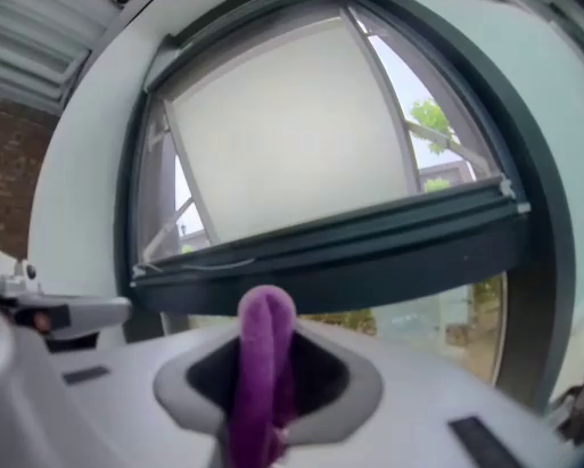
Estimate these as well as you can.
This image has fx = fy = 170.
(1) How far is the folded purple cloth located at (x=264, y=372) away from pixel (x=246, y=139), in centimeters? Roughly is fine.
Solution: The folded purple cloth located at (x=264, y=372) and pixel (x=246, y=139) are 61 cm apart.
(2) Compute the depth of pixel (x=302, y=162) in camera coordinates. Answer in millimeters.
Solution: The camera is separated from pixel (x=302, y=162) by 503 mm.
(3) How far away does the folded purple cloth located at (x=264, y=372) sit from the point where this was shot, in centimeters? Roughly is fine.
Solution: The distance between the lens and the folded purple cloth located at (x=264, y=372) is 7 cm.
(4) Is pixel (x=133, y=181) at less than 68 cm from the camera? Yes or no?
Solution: yes
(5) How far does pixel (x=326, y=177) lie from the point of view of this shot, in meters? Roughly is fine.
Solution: Pixel (x=326, y=177) appears at a camera distance of 0.50 m.
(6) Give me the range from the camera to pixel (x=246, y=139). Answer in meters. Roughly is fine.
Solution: From where the picture was taken, pixel (x=246, y=139) is about 0.52 m away.
